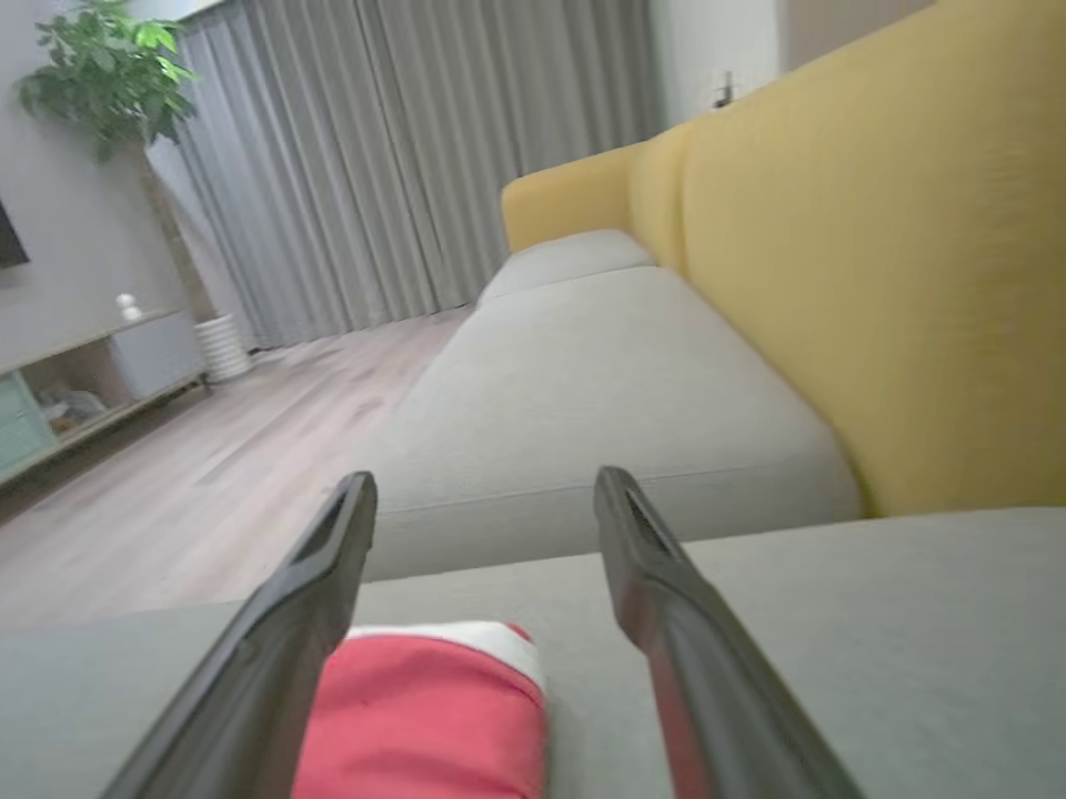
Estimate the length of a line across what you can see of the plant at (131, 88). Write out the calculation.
Physical size ≈ 78.1 cm
Edges: (41, 46), (189, 115)
Apparent size = √((189 - 41)² + (115 - 46)²) = 163 px
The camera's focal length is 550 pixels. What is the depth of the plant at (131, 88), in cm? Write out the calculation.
Distance from the camera = focal length · physical size / apparent size = 550 · 78.1 / 163 = 263.5 cm
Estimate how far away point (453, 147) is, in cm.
328.7
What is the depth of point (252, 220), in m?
3.650
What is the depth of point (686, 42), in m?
2.205
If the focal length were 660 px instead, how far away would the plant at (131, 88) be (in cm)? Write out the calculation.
Distance from the camera = focal length · physical size / apparent size = 660 · 78.1 / 163 = 316.2 cm
